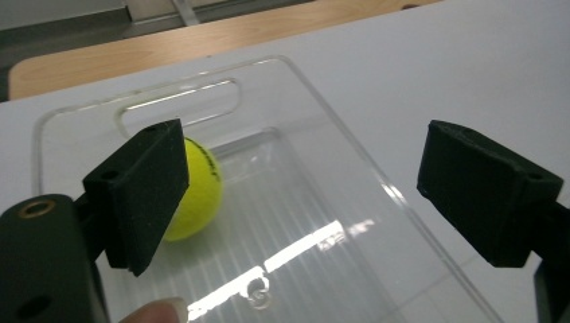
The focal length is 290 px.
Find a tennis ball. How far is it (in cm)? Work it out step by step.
Pixel: (198, 205)
Edges: (188, 236), (206, 151)
Span in the image = sqrt((206 - 188)^2 + (236 - 151)^2) = 87 px
Actual span ≈ 5.3 cm
Depth = focal length * actual span / span in the image = 290 * 5.3 / 87 = 17.7 cm
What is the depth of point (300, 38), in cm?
35.7
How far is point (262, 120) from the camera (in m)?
0.27
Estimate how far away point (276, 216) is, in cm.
21.4
